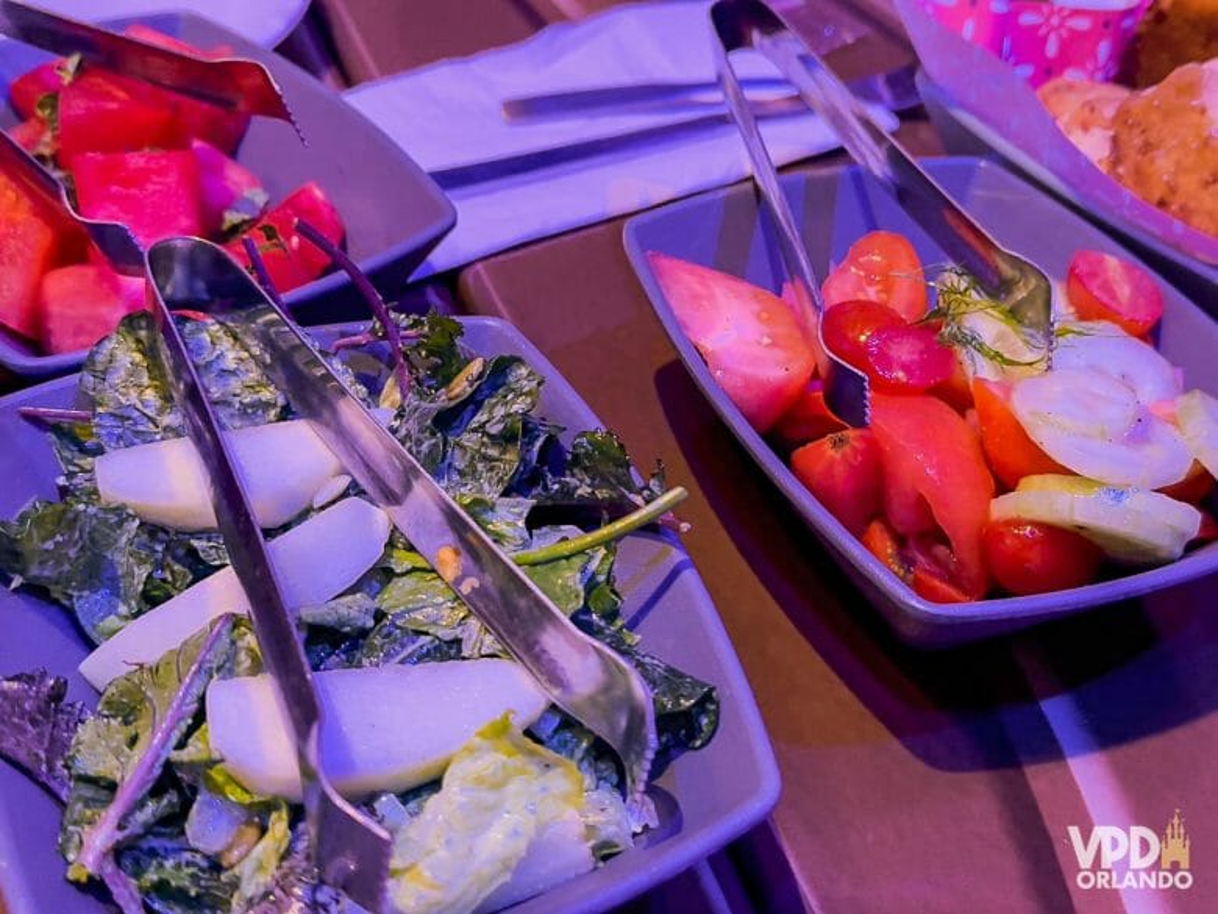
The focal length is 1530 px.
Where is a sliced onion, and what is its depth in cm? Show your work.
Location: (1100, 428)
Edge pixels: (1015, 386), (1187, 472)
Apparent span = √((1187 - 1015)² + (472 - 386)²) = 192 px
Physical span ≈ 4.9 cm
Distance = focal length × physical span / apparent span = 1530 × 4.9 / 192 = 39.0 cm
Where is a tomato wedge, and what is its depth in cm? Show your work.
Location: (939, 472)
Edge pixels: (900, 396), (984, 592)
Apparent span = √((984 - 900)² + (592 - 396)²) = 213 px
Physical span ≈ 5.5 cm
Distance = focal length × physical span / apparent span = 1530 × 5.5 / 213 = 39.5 cm
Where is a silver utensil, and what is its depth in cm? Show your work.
Location: (264, 591)
Edge pixels: (156, 244), (372, 910)
Apparent span = √((372 - 156)² + (910 - 244)²) = 700 px
Physical span ≈ 15.1 cm
Distance = focal length × physical span / apparent span = 1530 × 15.1 / 700 = 33.0 cm
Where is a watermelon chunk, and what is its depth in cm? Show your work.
Location: (141, 191)
Edge pixels: (72, 175), (199, 205)
Apparent span = √((199 - 72)² + (205 - 175)²) = 130 px
Physical span ≈ 3.9 cm
Distance = focal length × physical span / apparent span = 1530 × 3.9 / 130 = 45.9 cm
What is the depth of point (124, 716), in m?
0.34
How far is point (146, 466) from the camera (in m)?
0.37
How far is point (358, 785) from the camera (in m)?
0.32
